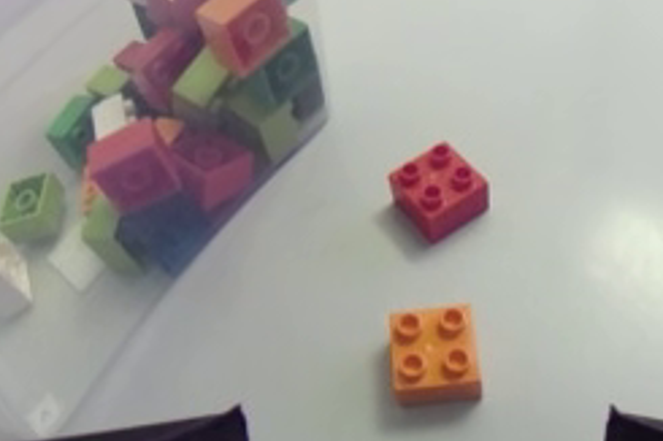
Should a rope on the orange duplo brick @ (434, 350) be pulled leftwards to centre it in the frame?
Yes

If this photo were cut into a left photo and a right photo, which one, right or left, would the orange duplo brick @ (434, 350) mostly fit into?
Right

Reading the image from its top edge downward, does the green brick @ (31, 209) come after the orange duplo brick @ (434, 350)?
No

